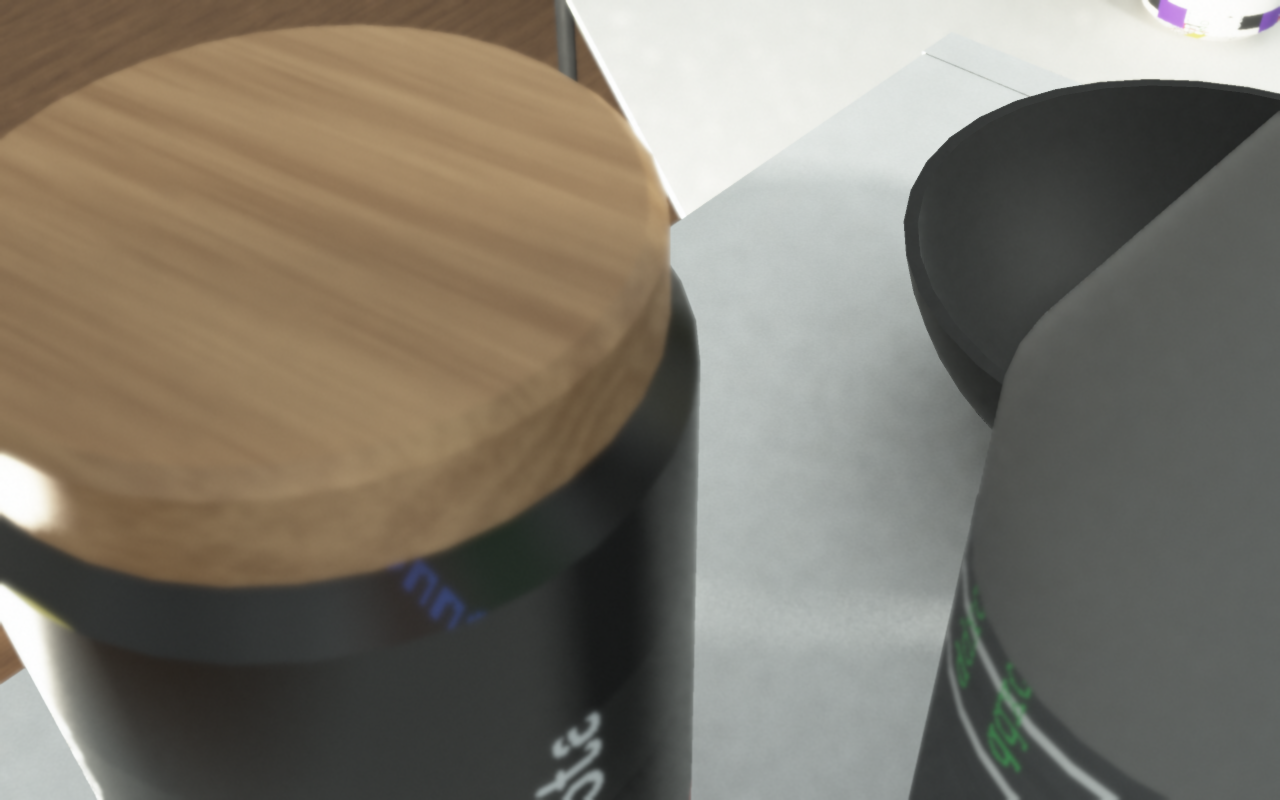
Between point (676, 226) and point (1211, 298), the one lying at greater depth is point (676, 226).
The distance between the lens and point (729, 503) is 31.1 centimetres.
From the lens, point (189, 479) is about 11.5 centimetres away.
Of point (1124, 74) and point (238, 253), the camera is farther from point (1124, 74).
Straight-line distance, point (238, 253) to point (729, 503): 18.8 centimetres.
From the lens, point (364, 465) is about 11.7 centimetres away.
